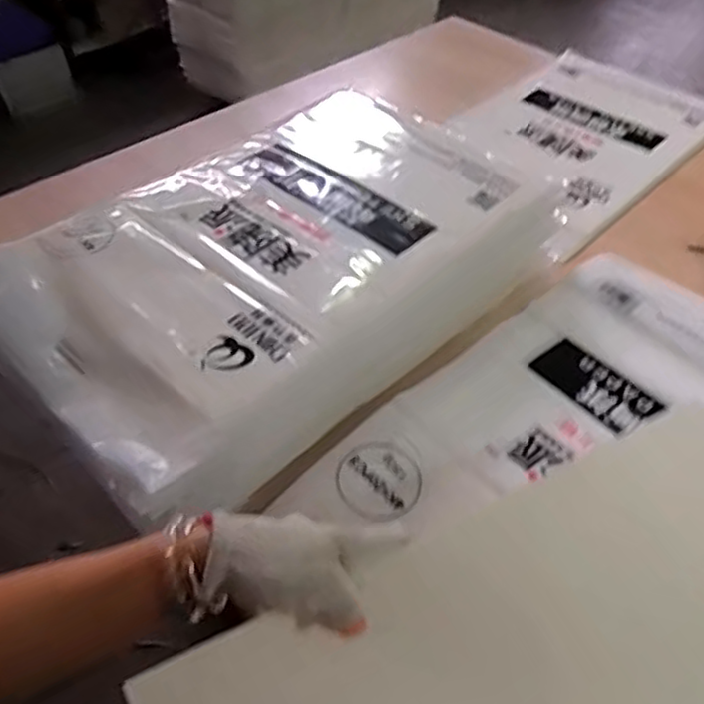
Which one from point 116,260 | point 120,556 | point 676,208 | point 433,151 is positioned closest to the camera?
point 120,556

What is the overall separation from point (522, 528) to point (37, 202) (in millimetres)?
990

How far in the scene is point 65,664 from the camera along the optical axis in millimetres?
445

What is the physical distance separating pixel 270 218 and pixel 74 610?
497 mm

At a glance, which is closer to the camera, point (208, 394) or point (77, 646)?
point (77, 646)

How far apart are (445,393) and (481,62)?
109.3cm

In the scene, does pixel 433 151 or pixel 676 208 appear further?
pixel 676 208

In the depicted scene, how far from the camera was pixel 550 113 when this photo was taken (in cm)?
125.1

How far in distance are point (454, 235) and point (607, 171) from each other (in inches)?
18.79

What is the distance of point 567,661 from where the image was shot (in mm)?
536

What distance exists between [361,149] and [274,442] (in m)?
0.54

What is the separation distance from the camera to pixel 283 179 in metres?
0.87

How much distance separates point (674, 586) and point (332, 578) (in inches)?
11.69

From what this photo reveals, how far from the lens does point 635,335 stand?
0.79 metres

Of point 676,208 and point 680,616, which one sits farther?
point 676,208

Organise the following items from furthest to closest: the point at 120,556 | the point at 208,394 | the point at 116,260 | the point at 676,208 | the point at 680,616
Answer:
the point at 676,208 → the point at 116,260 → the point at 208,394 → the point at 680,616 → the point at 120,556

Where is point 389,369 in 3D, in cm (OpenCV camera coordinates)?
(4.3, 2.0, 80.8)

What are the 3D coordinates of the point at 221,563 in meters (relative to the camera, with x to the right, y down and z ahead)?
(-0.074, 0.121, 0.412)

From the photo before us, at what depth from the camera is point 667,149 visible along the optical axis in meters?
1.19

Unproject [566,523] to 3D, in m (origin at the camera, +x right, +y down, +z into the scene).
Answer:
(0.171, 0.136, 0.554)

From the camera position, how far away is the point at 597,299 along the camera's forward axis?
818 millimetres

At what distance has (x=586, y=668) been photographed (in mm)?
532

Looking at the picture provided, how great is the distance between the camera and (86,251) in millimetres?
773
